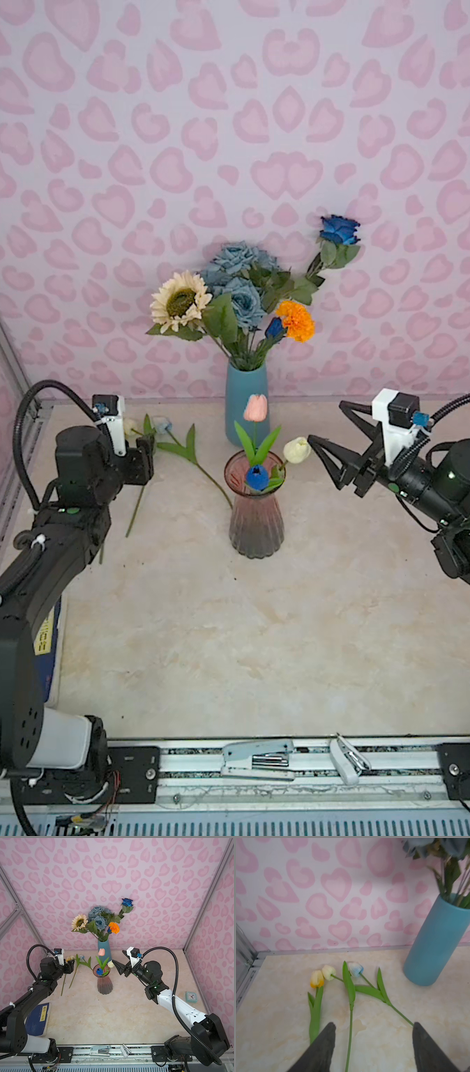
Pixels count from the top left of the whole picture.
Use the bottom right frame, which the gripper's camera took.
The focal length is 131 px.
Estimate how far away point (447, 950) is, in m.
0.281
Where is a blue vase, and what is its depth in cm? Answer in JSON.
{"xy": [437, 943], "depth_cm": 27.2}
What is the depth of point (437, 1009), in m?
0.333
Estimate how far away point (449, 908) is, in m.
0.230
